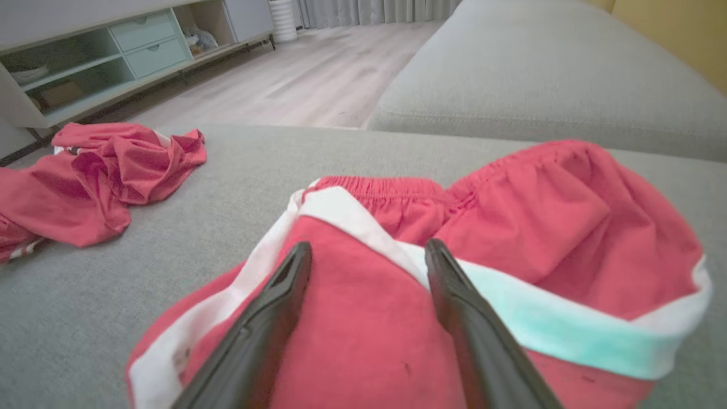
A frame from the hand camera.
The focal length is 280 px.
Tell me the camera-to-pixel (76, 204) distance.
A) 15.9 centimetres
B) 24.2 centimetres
B)
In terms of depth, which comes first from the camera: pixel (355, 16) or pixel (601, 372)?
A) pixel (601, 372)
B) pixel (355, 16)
A)
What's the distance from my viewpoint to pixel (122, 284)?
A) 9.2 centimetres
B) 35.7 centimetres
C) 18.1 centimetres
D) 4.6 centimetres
C)
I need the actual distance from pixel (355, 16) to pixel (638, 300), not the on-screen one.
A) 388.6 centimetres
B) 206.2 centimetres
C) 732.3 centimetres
A)
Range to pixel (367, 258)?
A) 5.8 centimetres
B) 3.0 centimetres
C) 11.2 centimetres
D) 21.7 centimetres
C)
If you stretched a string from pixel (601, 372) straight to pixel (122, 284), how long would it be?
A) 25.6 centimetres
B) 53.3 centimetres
A)
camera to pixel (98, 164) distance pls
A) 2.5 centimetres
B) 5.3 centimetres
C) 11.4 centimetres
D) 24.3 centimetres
D)
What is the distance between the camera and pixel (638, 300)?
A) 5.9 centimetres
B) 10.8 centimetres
B)
